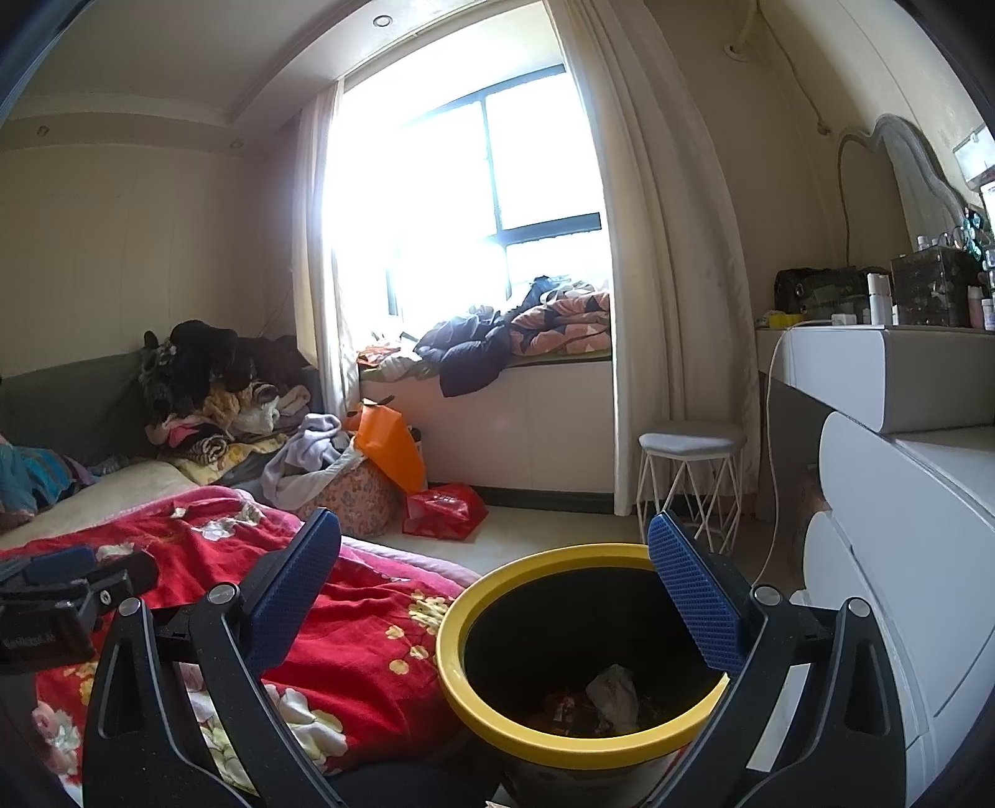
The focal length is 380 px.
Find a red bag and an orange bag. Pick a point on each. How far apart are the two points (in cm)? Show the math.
Red bag: at (445, 509), depth ≈ 158.7 cm
Orange bag: at (389, 445), depth ≈ 163.5 cm
Offset in the image plane ≈ 36.9 cm
Depth offset = 163.5 - 158.7 = 4.8 cm
Total distance = √(offset in the image plane² + depth offset²) = √(36.9² + 4.8²) = 37.2 cm
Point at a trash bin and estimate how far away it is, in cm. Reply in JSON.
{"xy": [497, 733], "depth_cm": 17.4}
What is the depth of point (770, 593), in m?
0.065
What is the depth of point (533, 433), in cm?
164.7
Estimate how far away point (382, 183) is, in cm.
238.4
